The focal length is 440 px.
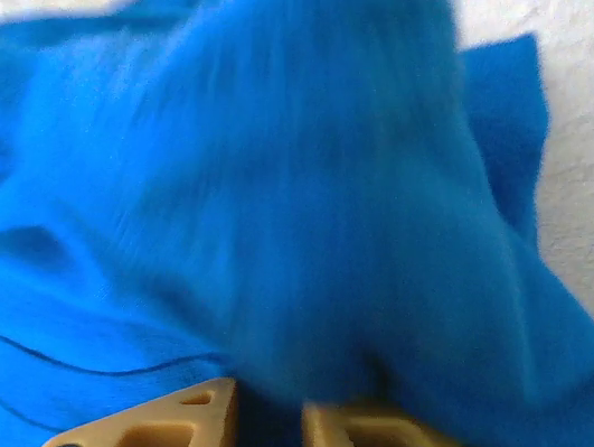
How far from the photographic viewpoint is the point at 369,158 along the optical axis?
0.076m

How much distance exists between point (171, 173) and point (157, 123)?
1.1 cm

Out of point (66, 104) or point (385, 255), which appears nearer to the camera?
point (385, 255)

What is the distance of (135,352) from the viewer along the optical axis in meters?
0.096

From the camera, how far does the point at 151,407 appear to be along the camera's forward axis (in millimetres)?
74

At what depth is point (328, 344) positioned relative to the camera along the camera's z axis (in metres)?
0.077

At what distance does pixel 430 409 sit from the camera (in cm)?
7.3

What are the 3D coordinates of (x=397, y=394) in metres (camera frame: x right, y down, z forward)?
(0.018, 0.030, 0.078)

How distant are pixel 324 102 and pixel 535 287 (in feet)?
0.154

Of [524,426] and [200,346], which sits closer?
[524,426]

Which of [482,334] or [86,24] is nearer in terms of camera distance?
[482,334]

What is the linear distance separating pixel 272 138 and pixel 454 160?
0.031 m

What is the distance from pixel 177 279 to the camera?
3.43 inches

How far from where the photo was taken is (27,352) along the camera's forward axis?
0.384 ft

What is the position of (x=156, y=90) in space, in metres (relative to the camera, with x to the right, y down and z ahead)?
(-0.028, -0.026, 0.086)

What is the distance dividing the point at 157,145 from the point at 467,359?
0.222ft

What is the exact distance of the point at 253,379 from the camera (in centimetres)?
8.3

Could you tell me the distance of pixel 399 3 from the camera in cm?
7.8

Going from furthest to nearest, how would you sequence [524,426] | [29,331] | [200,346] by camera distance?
[29,331] → [200,346] → [524,426]

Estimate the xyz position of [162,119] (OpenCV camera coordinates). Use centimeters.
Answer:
(-2.6, -2.0, 8.6)

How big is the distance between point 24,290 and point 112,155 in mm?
50

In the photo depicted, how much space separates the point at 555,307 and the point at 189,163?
6.8cm

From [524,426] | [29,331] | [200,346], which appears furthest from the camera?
[29,331]
